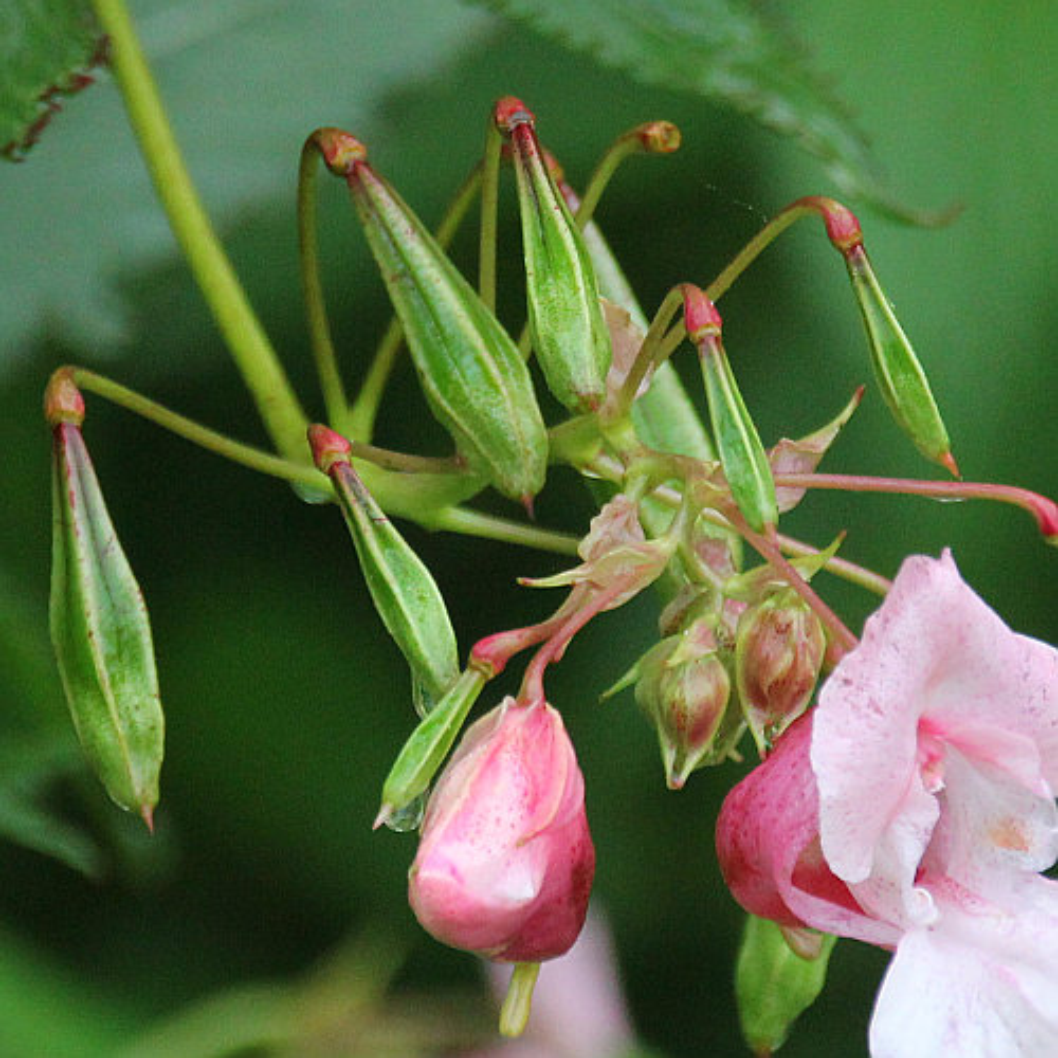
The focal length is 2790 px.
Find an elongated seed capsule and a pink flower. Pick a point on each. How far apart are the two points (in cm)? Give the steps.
Elongated seed capsule: pixel (100, 621), depth ≈ 16.2 cm
Pink flower: pixel (506, 841), depth ≈ 15.0 cm
Gap across the image ≈ 2.6 cm
Depth gap = 16.2 - 15.0 = 1.2 cm
Total distance = √(gap across the image² + depth gap²) = √(2.6² + 1.2²) = 2.9 cm
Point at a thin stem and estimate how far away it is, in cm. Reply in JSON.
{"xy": [316, 286], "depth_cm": 18.0}
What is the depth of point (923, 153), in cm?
23.9
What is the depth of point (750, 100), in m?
0.183
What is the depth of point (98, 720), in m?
0.160
